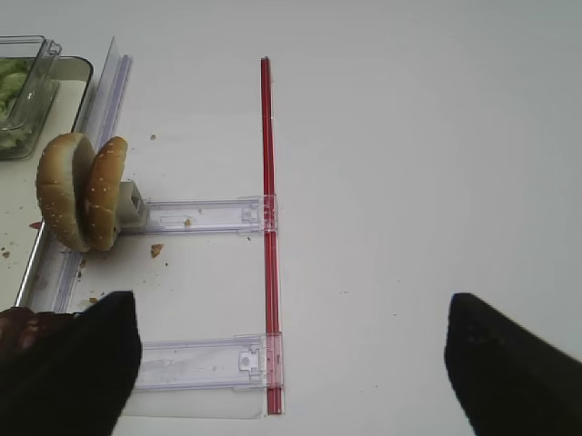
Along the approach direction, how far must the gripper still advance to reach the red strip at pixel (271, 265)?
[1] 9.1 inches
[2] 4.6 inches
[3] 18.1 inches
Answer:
[1] 9.1 inches
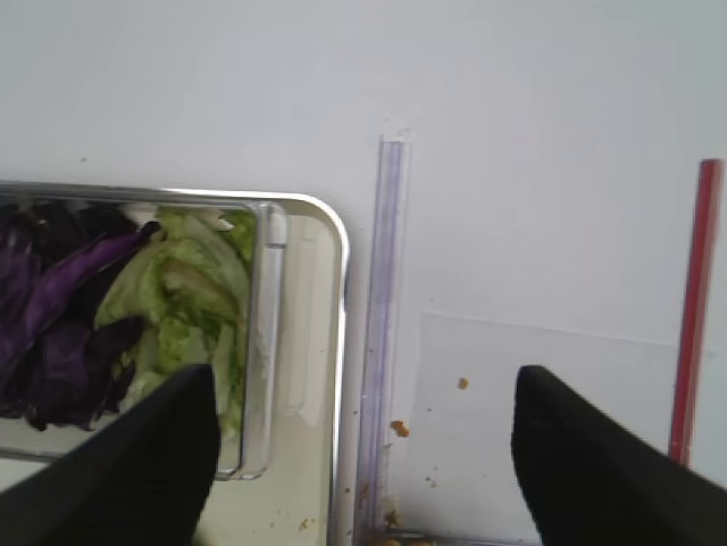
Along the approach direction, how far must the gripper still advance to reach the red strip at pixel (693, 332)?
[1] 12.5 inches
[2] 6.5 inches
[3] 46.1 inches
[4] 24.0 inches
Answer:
[2] 6.5 inches
